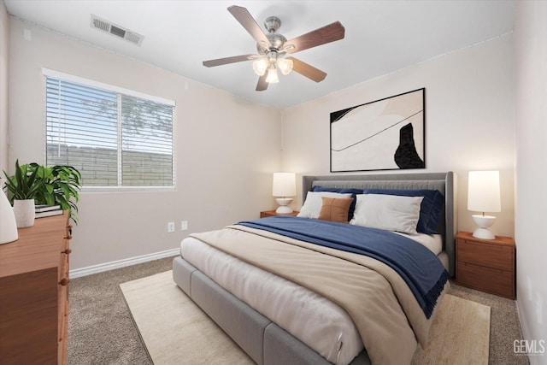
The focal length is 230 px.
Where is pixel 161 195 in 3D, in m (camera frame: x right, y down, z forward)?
(-1.53, 0.18, 3.15)

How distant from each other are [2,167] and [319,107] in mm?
3948

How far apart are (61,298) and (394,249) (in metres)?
1.93

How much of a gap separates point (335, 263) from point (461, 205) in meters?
2.13

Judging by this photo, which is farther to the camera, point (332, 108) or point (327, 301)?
point (332, 108)

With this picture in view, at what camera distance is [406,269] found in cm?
146

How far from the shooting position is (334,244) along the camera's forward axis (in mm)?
1713

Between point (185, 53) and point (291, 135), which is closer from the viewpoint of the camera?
point (185, 53)

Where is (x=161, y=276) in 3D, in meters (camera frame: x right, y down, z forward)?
(-1.26, 1.05, 2.57)

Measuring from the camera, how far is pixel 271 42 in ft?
6.88

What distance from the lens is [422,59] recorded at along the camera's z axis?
9.13 feet

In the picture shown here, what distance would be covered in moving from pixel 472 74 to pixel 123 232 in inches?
174

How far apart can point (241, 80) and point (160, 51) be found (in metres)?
1.11

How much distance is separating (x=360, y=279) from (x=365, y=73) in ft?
9.42

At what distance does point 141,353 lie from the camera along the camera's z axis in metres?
1.46

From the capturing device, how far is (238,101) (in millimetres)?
3996

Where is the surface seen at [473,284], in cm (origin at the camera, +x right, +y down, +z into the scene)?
(196, 100, 225)

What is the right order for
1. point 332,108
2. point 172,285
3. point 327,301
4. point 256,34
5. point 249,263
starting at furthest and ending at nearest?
point 332,108
point 172,285
point 256,34
point 249,263
point 327,301

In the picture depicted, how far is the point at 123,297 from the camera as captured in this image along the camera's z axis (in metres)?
2.14

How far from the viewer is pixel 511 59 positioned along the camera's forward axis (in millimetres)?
2293

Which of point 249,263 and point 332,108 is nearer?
point 249,263

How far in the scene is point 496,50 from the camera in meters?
2.37

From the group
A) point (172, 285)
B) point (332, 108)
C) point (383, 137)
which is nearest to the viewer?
point (172, 285)
